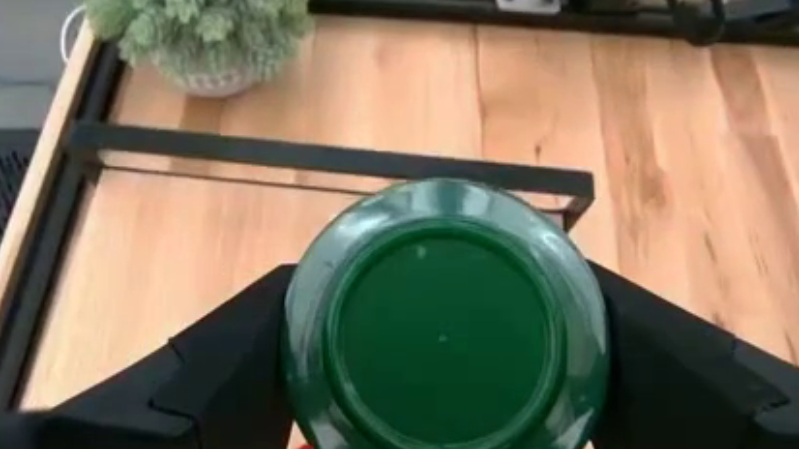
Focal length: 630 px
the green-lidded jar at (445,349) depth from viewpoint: 7.8 cm
